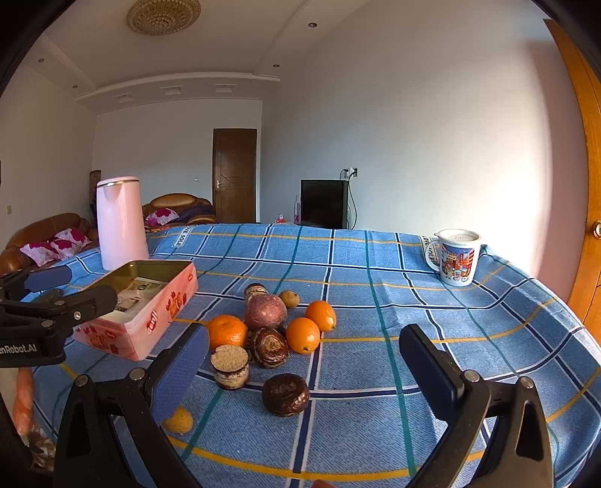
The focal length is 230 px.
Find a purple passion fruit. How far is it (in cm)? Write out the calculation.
Pixel: (265, 311)
Opposite edges: (244, 312), (286, 309)
Span in the image = sqrt((286 - 244)**2 + (312 - 309)**2) = 42 px
Actual span ~ 4.7 cm
Distance = focal length * actual span / span in the image = 230 * 4.7 / 42 = 25.7 cm
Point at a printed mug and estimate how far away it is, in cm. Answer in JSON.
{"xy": [458, 257], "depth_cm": 36.2}
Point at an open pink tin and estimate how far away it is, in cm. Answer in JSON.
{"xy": [157, 319], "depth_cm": 22.9}
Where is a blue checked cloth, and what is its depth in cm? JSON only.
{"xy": [375, 262], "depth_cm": 47.0}
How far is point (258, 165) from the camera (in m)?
4.365
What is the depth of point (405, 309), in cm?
29.9
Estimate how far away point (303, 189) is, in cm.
227.6
